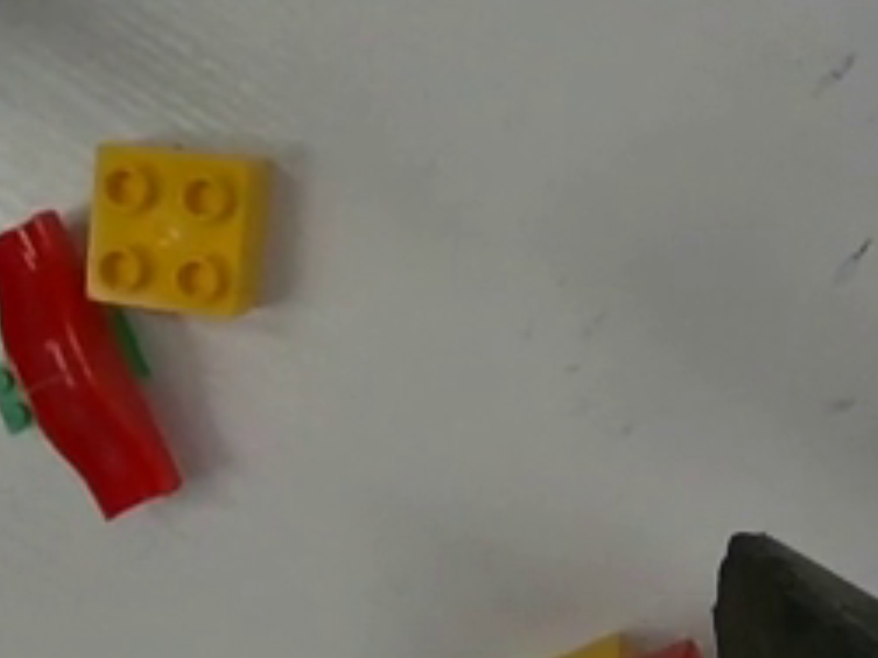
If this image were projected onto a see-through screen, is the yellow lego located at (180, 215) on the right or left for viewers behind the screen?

right

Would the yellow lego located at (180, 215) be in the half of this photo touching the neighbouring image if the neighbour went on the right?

no

